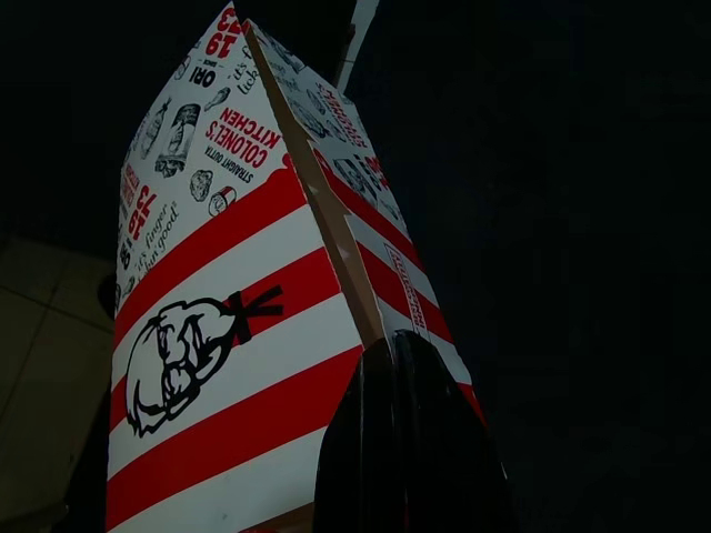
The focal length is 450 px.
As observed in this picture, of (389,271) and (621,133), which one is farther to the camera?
(621,133)

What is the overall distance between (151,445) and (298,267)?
74 mm

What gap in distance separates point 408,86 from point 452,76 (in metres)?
0.057

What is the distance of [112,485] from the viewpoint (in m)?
0.145

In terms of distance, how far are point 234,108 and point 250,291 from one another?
0.075 meters

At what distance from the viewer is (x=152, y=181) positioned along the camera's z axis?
0.186 meters

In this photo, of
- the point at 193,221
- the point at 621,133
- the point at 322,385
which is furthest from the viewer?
the point at 621,133

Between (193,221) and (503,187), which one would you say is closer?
(193,221)

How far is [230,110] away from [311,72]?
0.196ft

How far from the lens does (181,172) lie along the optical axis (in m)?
0.174

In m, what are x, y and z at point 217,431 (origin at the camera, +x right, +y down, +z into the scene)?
(-0.039, 0.048, 0.125)

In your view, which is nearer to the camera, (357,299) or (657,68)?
(357,299)

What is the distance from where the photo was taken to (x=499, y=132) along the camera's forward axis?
1.746ft

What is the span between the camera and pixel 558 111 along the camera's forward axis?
0.518m

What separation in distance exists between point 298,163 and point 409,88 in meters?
0.481

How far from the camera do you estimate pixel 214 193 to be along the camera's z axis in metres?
0.157

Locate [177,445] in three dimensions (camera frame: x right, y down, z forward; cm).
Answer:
(-5.4, 5.5, 13.2)

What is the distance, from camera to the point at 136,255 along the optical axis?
0.179 metres

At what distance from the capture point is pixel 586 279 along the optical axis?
1.545 feet

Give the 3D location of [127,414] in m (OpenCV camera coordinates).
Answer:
(-0.079, 0.052, 0.151)

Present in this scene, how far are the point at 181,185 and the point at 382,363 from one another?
117 mm

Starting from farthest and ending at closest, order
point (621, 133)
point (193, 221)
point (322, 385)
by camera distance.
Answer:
point (621, 133)
point (193, 221)
point (322, 385)

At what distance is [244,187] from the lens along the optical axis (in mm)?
150
